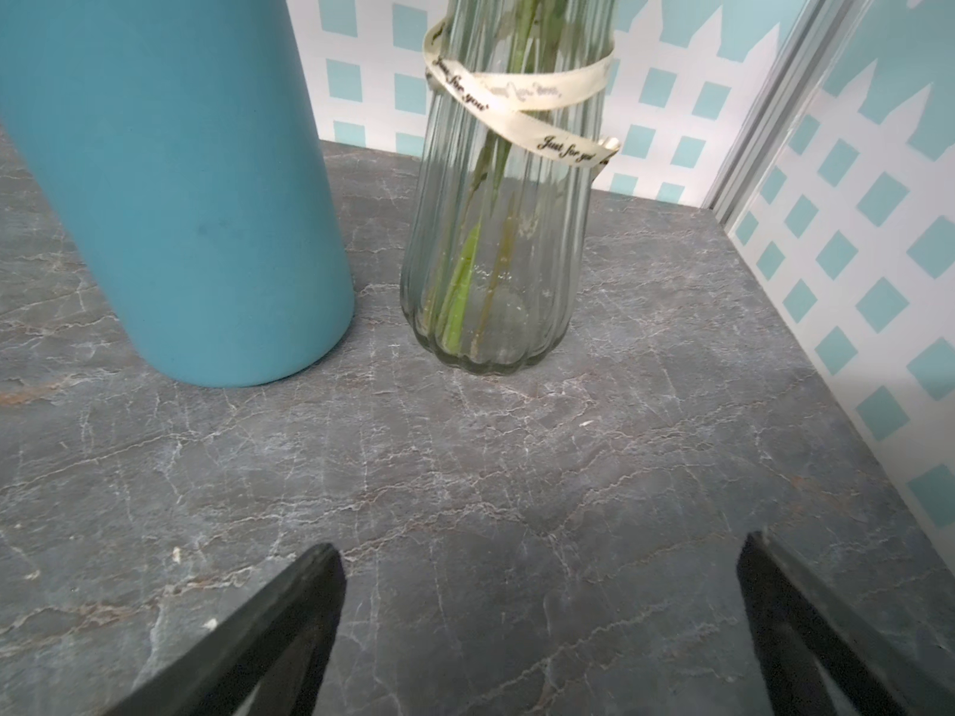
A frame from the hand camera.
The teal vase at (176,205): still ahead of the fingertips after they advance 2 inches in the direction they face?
yes
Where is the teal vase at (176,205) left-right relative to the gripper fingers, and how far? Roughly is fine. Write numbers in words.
left five inches
